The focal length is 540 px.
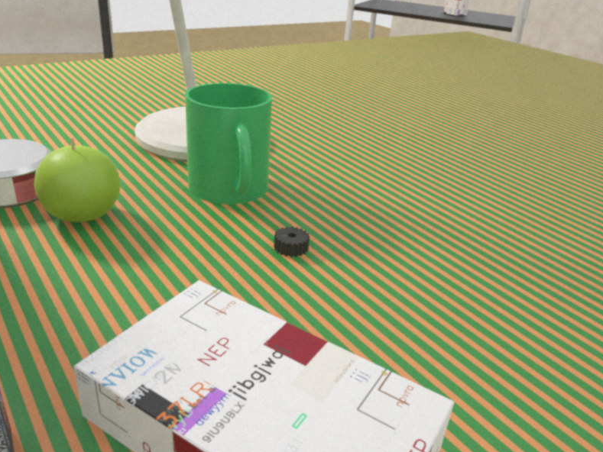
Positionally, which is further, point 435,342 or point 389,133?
point 389,133

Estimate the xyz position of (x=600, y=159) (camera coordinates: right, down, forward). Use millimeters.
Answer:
(380, -84, 690)

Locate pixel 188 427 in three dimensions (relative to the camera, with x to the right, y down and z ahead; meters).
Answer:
(-0.051, 0.091, 0.247)

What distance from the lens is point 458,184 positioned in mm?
593

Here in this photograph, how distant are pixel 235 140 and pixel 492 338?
0.882ft

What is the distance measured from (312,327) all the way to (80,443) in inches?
6.21

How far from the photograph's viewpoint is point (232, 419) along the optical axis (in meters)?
0.252

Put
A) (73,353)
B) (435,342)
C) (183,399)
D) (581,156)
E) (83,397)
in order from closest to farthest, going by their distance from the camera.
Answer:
(183,399) → (83,397) → (73,353) → (435,342) → (581,156)

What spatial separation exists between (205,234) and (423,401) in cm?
25.5

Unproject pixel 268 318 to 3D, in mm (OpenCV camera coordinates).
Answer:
(-19, 54, 317)

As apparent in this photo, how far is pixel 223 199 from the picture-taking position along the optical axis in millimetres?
512

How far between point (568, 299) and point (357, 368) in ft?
0.728

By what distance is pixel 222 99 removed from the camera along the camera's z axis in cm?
54.1

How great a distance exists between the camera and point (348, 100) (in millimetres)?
837

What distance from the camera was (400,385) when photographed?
0.278 metres

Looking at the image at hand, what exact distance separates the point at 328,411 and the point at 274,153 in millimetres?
413

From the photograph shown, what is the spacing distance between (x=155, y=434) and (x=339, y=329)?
5.95 inches

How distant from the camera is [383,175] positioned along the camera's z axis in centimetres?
60.0

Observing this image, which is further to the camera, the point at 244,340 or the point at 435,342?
the point at 435,342

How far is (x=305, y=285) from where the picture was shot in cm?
41.1

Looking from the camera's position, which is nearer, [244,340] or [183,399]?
[183,399]

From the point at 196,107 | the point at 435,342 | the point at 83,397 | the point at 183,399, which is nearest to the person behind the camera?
the point at 183,399

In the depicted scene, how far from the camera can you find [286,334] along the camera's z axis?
1.004ft
